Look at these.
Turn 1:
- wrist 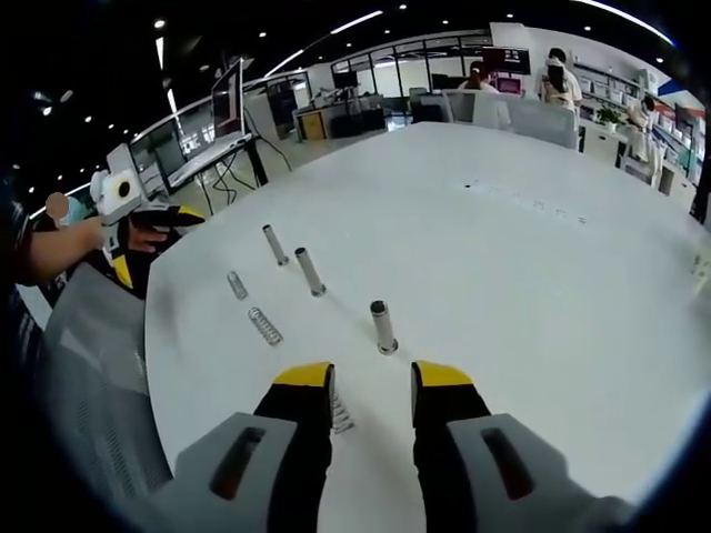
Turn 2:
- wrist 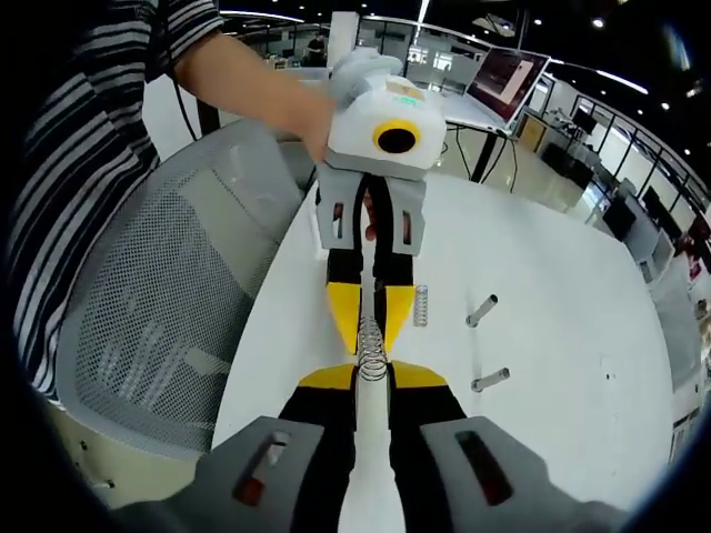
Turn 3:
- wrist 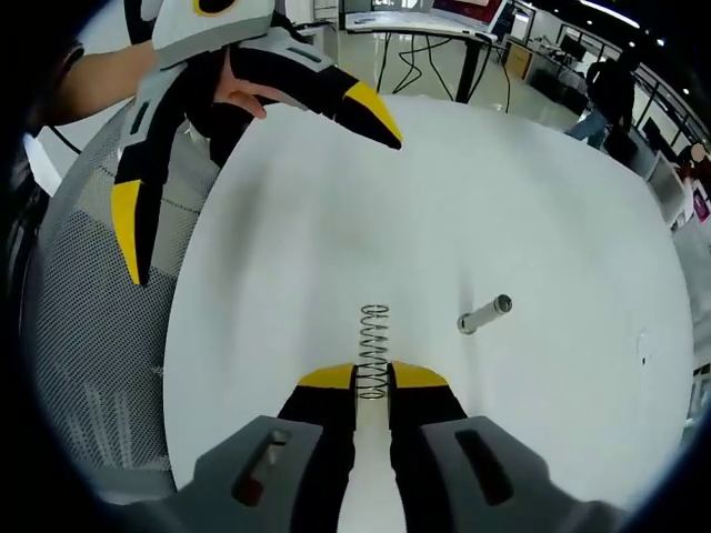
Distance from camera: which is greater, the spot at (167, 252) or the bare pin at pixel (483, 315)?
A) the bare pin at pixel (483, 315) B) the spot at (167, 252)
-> B
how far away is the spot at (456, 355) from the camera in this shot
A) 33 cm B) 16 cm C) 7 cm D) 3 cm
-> B
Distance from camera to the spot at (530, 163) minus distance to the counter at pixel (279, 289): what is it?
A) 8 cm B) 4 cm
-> A
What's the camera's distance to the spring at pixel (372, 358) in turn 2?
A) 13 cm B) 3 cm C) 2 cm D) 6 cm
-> A
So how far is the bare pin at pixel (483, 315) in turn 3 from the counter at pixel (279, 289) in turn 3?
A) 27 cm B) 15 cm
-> B
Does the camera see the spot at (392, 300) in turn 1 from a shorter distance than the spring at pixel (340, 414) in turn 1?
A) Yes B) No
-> B
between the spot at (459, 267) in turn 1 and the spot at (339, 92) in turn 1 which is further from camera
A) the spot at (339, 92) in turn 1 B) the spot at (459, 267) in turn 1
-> A
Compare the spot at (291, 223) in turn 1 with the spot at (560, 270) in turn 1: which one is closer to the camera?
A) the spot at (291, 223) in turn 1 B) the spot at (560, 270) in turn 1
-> B
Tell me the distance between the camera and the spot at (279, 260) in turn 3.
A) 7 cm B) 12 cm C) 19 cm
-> C
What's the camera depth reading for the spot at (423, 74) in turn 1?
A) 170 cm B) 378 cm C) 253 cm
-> B
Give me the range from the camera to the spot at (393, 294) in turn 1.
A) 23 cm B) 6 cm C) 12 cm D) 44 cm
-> A
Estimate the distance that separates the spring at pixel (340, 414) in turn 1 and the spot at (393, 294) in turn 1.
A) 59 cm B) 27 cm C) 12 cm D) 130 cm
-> C
